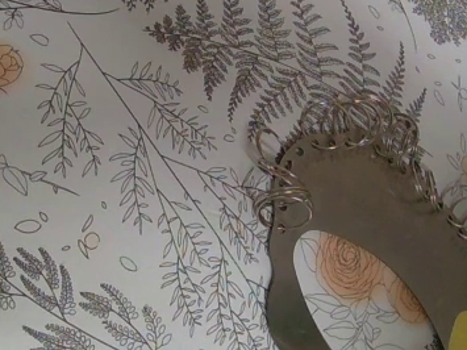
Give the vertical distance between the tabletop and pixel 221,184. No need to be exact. 0.00 metres
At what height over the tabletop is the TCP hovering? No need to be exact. 0.10 metres
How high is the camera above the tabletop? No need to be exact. 0.19 metres
